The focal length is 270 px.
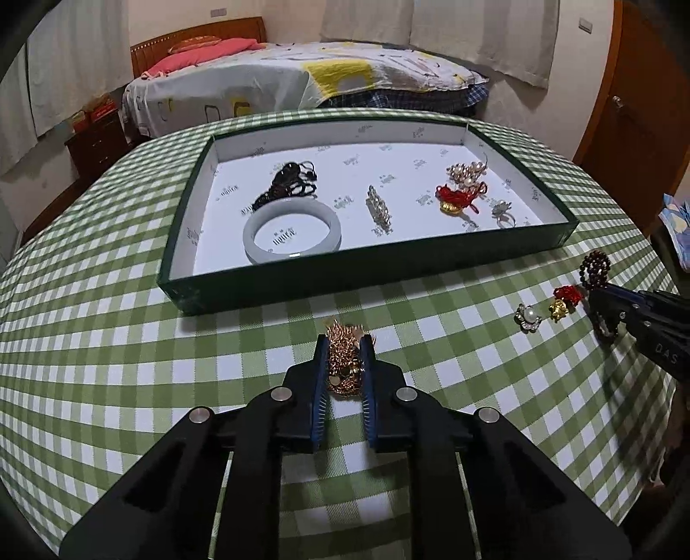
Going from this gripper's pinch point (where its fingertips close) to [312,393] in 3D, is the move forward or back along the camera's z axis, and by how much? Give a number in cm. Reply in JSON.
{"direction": "back", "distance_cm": 5.1}

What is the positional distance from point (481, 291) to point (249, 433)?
16.2 centimetres

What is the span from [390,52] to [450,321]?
1.46 m

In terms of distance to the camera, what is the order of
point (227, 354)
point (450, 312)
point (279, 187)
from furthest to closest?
1. point (279, 187)
2. point (450, 312)
3. point (227, 354)

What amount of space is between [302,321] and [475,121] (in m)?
0.59

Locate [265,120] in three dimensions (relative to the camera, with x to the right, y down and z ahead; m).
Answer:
(-0.143, -0.282, 0.401)

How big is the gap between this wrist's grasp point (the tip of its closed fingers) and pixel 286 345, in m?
0.03

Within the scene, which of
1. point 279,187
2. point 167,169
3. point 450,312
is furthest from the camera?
point 167,169

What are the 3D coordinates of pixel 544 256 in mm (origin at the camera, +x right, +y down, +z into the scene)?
(179, -19, 190)

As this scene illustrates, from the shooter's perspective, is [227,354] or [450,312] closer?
[227,354]

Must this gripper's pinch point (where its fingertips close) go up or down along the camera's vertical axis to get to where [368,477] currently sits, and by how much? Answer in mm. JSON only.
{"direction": "down", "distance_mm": 57}

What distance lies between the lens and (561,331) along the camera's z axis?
0.472 feet

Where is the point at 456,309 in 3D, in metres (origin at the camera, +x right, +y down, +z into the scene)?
(0.069, 0.020, 0.155)

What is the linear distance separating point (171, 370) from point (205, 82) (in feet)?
2.87

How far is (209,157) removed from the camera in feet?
0.75

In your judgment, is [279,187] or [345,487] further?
[279,187]

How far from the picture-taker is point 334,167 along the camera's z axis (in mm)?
250

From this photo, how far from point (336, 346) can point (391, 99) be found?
2.486ft

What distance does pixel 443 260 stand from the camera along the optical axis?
0.16m

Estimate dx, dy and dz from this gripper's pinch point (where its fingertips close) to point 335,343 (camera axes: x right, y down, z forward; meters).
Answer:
(-0.005, -0.002, 0.002)

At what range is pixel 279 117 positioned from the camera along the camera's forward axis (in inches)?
16.00

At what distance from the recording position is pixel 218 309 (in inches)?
5.73

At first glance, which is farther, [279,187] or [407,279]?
[279,187]

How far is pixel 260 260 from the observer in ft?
0.53

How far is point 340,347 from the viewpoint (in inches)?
5.13

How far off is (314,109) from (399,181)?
0.33 meters

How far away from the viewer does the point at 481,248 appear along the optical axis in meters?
0.16
